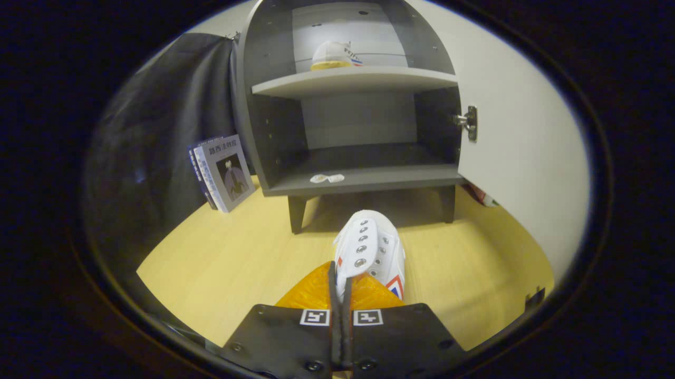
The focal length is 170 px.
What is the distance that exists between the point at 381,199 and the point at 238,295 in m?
0.391

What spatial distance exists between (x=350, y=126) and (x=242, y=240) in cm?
45.5

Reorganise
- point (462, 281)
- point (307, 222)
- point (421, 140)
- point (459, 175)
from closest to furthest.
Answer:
point (462, 281) < point (459, 175) < point (307, 222) < point (421, 140)

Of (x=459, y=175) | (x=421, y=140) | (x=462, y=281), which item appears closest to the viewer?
(x=462, y=281)

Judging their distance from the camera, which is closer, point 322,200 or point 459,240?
point 459,240

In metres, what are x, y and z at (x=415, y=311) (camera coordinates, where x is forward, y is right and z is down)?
(0.061, 0.036, 0.066)

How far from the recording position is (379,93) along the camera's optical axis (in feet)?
1.332

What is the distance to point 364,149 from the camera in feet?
1.432

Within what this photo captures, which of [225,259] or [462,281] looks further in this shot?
[225,259]

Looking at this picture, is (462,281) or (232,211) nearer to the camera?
(462,281)

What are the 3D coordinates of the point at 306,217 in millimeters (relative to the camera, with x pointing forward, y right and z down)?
(386, -82, 54)

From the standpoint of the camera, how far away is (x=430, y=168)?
28.2 centimetres

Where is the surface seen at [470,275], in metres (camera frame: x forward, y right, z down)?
(0.191, 0.206, 0.145)

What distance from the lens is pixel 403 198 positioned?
1.361 ft

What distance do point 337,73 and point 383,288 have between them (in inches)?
11.35

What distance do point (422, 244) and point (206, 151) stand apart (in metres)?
0.579

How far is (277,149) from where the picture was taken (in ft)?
1.009

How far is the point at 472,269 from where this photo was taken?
0.652ft

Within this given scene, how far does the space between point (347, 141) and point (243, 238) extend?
1.366 feet

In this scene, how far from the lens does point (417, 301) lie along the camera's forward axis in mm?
179

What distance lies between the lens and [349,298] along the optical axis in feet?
0.287

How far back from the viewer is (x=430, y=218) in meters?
0.334

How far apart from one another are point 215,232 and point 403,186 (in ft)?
1.521
